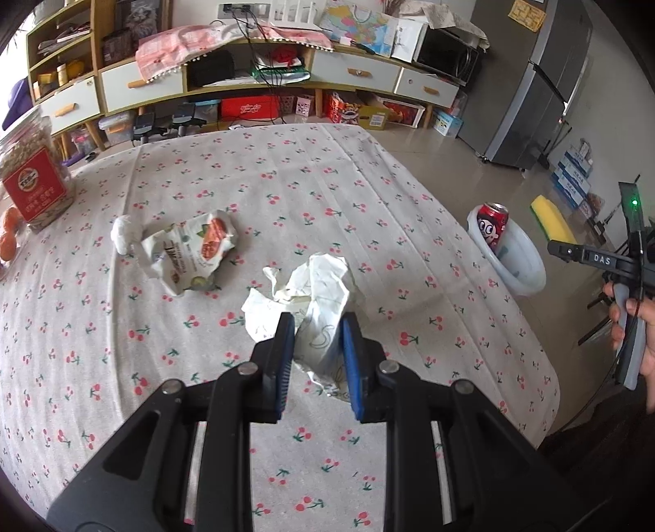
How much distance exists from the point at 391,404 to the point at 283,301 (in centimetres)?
8.2

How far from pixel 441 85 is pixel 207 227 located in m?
1.530

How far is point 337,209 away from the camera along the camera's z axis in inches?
10.57

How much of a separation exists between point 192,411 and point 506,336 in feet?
0.940

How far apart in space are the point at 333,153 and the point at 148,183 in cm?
24.9

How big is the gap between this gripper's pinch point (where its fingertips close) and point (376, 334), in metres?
0.081

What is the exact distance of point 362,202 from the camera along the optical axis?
0.282m

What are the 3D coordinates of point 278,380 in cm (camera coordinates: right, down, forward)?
(-1.2, 3.7, 7.0)

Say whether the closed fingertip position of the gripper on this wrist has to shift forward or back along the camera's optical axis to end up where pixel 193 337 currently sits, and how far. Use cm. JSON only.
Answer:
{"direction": "forward", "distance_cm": 3.5}

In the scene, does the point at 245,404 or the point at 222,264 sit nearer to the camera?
the point at 245,404

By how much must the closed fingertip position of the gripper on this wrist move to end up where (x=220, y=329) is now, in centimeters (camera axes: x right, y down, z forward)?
(-7.2, 1.9, 4.3)

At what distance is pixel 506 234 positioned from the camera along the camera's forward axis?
1.282 ft

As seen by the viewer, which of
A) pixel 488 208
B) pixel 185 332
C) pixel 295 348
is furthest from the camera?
pixel 488 208

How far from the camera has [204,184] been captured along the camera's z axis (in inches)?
10.27

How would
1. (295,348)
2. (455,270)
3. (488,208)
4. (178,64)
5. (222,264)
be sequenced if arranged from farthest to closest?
(178,64)
(488,208)
(455,270)
(222,264)
(295,348)

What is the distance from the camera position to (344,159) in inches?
12.95

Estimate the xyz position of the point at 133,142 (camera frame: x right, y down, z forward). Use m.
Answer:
(-0.756, -0.475, 0.754)

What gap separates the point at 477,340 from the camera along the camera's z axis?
19.6 cm

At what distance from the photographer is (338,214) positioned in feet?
0.867

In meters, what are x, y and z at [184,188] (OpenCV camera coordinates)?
(-0.152, -0.079, 0.253)

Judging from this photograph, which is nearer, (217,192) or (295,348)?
(295,348)

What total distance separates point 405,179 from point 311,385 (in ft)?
1.000

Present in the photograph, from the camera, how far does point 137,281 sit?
178 mm

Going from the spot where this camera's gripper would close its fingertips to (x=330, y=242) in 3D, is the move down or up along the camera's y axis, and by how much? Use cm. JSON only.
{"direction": "up", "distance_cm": 4.9}

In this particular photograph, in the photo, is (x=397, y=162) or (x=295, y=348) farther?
(x=397, y=162)

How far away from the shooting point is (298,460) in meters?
0.126

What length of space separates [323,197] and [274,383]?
0.766 feet
